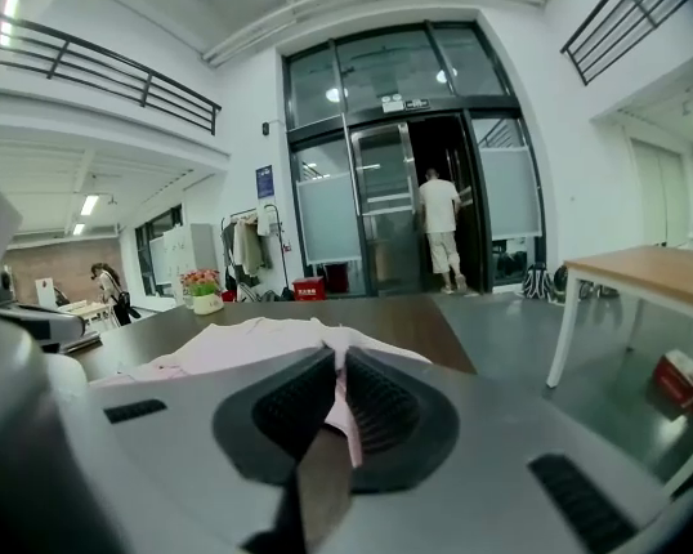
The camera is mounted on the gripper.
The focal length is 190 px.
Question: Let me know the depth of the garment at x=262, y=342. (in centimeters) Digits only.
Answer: 44.5

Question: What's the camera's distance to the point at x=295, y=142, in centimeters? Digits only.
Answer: 243.7

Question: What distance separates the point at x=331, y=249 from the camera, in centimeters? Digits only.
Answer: 278.3

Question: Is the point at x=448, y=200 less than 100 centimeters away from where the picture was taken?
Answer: no

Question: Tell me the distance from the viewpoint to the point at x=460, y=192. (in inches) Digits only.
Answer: 96.4

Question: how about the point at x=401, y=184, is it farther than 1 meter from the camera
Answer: yes

